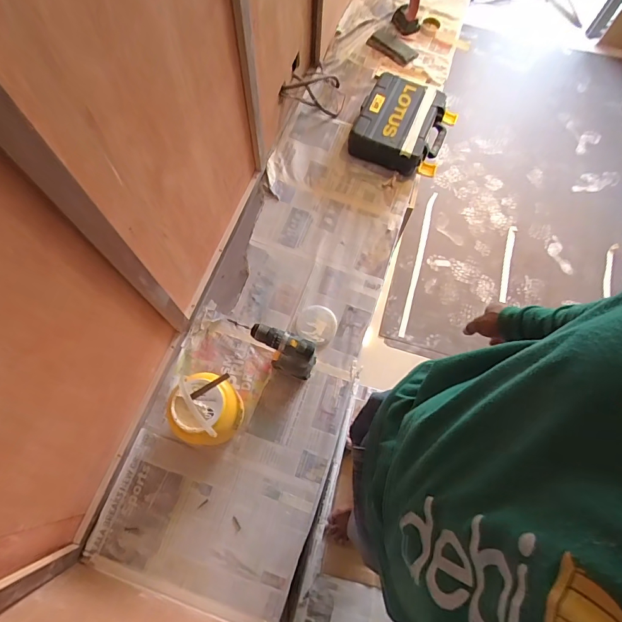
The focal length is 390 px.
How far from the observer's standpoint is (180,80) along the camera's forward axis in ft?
2.44

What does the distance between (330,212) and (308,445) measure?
2.403ft

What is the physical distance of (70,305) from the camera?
0.65 metres

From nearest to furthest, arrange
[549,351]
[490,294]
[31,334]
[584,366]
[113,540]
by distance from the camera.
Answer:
[584,366]
[549,351]
[31,334]
[113,540]
[490,294]

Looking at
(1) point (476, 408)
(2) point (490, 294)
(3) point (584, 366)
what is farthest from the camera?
(2) point (490, 294)

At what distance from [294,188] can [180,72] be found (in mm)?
636

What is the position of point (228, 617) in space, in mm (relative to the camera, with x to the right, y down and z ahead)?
(-194, 722, 925)

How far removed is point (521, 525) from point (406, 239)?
197.9cm

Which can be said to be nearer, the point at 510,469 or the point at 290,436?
the point at 510,469

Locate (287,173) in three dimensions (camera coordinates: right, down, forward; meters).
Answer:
(-0.081, -0.474, 1.351)

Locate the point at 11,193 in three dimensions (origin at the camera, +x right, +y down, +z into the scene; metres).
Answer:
(-0.369, -0.145, 0.484)

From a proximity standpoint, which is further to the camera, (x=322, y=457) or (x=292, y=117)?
(x=292, y=117)

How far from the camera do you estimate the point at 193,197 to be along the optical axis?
36.99 inches

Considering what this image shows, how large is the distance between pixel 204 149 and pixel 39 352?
574mm

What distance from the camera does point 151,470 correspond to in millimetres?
1016

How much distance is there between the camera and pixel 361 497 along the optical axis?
0.57m

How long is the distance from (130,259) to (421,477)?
63.6 cm

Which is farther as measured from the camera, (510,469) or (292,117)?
(292,117)

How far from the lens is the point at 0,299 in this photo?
0.51 metres

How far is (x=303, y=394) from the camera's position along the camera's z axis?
1.10 metres

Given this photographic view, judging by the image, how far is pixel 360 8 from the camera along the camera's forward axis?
1.51 m

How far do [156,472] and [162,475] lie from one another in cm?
1.8

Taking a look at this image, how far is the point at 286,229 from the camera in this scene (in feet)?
4.20
